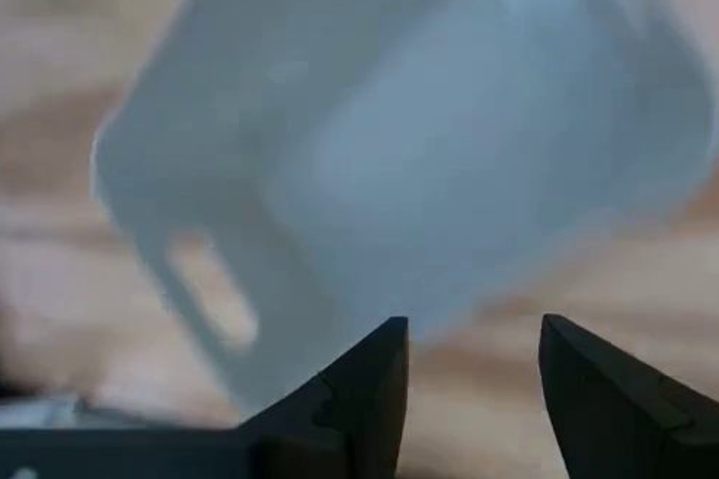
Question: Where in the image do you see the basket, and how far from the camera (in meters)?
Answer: <412, 152>, 0.23 metres

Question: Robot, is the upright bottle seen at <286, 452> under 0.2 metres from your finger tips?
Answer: I don't see the upright bottle anywhere in the frame.

